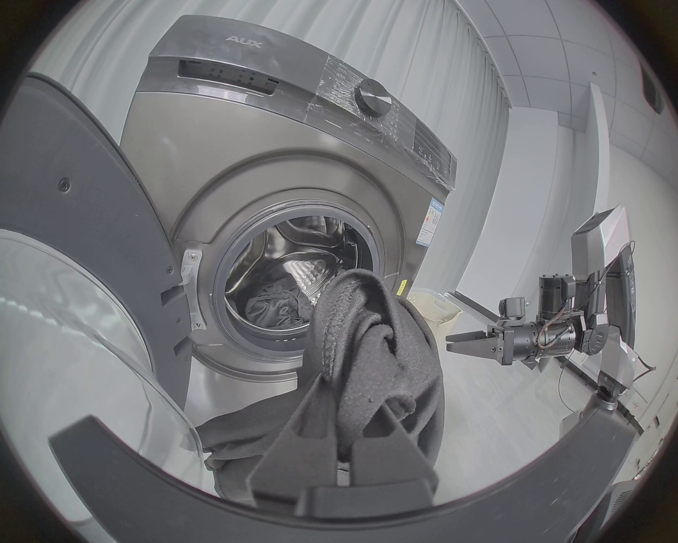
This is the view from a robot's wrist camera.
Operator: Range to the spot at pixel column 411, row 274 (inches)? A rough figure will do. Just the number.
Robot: 18
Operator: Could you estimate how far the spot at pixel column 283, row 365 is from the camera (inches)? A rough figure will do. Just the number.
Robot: 15
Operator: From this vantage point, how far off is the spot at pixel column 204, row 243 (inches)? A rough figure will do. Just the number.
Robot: 8
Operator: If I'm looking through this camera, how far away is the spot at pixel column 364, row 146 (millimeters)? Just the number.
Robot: 236
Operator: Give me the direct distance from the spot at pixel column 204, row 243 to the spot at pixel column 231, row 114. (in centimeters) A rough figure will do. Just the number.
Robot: 16
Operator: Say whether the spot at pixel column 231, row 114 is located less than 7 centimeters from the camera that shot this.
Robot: no
